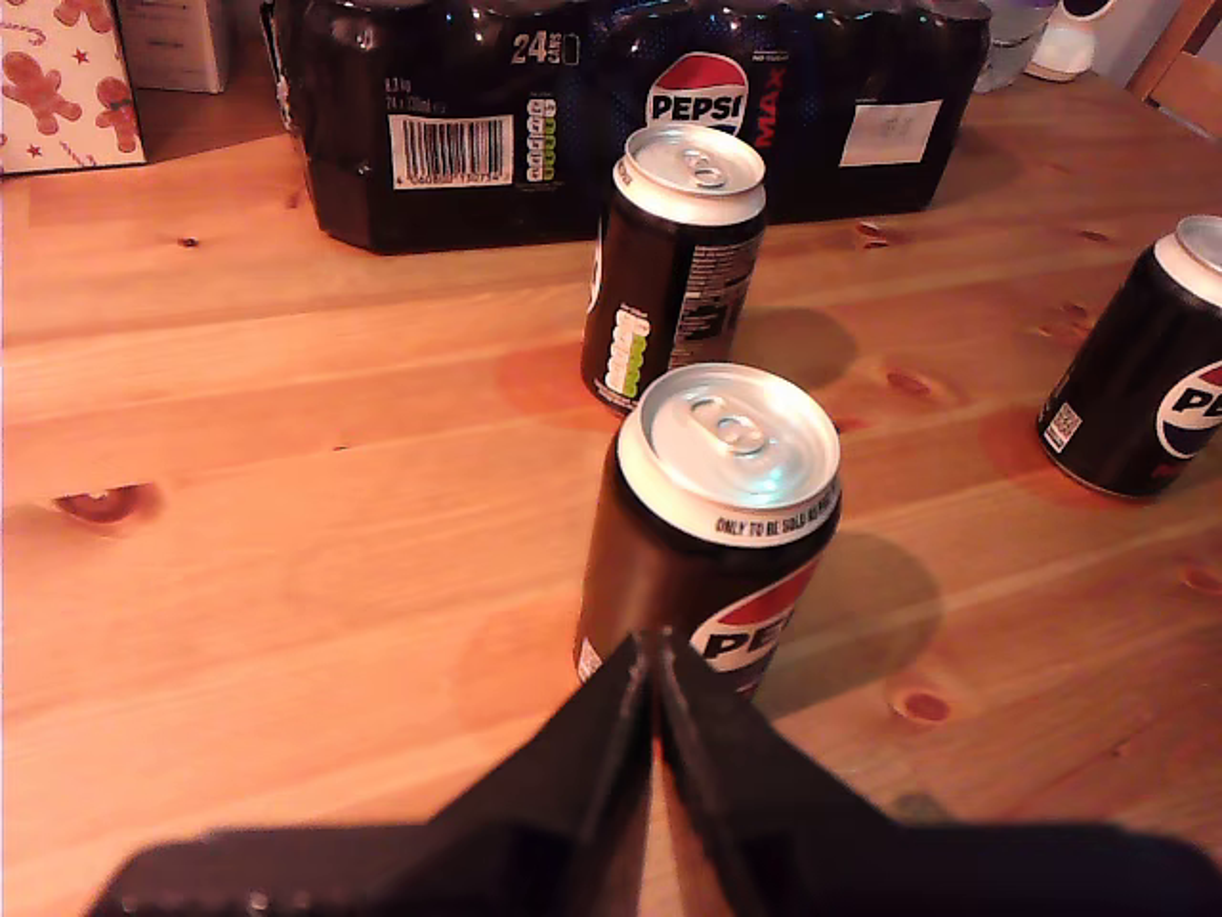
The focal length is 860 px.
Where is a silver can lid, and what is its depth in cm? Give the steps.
Pixel: (728, 444)
Edge pixels: (621, 434), (837, 473)
Size in pixels = √((837 − 621)² + (473 − 434)²) = 219 px
Real size ≈ 5.7 cm
Depth = focal length × real size ÷ size in pixels = 860 × 5.7 ÷ 219 = 22.4 cm
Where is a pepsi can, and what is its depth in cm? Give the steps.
Pixel: (718, 501)
Edge pixels: (596, 510), (822, 551)
Size in pixels = √((822 − 596)² + (551 − 510)²) = 230 px
Real size ≈ 6.1 cm
Depth = focal length × real size ÷ size in pixels = 860 × 6.1 ÷ 230 = 22.8 cm
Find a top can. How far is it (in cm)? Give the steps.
Pixel: (690, 172)
Edge pixels: (615, 174), (762, 174)
Size in pixels = 762 − 615 = 147 px
Real size ≈ 5.6 cm
Depth = focal length × real size ÷ size in pixels = 860 × 5.6 ÷ 147 = 32.8 cm
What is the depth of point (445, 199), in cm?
43.9
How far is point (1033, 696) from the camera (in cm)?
32.0
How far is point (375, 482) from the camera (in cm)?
34.5
